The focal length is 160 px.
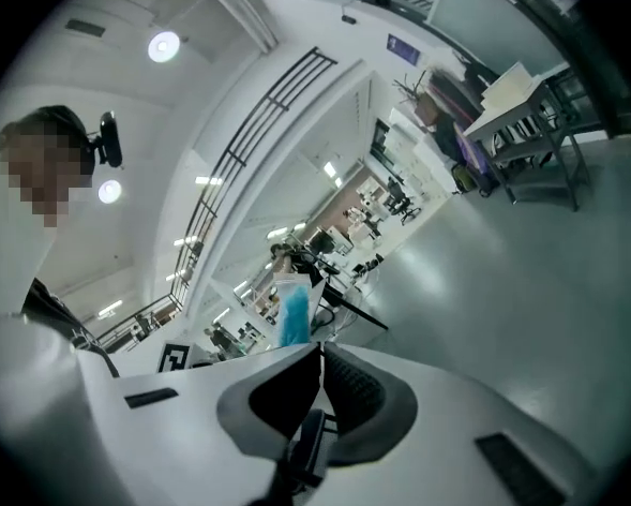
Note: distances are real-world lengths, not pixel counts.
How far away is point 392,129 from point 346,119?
1.396 meters

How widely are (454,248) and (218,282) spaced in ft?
14.133

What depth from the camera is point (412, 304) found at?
119.6cm

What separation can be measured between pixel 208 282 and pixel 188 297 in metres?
1.193

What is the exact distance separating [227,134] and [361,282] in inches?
151.60

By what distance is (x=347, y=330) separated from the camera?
1726mm

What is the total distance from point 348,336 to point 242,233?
308.0 centimetres

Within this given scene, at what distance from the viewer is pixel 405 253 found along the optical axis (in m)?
2.109

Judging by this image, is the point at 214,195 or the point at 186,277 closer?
the point at 214,195

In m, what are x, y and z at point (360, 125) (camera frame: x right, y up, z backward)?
(1.178, 3.489, -3.744)

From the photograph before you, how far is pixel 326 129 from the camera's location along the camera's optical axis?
2987mm

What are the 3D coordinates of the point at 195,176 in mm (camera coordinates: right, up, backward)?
(-3790, 2463, -4286)

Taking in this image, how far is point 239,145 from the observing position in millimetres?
2665

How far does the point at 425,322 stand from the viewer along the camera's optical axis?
3.103 feet

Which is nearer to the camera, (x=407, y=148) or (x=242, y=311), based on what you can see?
(x=407, y=148)

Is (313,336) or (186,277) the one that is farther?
(186,277)

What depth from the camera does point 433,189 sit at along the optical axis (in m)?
2.737

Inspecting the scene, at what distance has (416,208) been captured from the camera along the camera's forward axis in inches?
150.01

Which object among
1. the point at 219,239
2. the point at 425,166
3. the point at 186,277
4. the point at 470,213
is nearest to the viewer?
the point at 470,213

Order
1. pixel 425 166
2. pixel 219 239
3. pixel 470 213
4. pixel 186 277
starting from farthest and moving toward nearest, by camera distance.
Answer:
pixel 186 277 → pixel 219 239 → pixel 425 166 → pixel 470 213

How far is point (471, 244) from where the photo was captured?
42.25 inches

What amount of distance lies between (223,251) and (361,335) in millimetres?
3046

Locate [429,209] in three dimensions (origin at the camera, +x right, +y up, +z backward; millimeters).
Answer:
(2596, 1040, -3212)
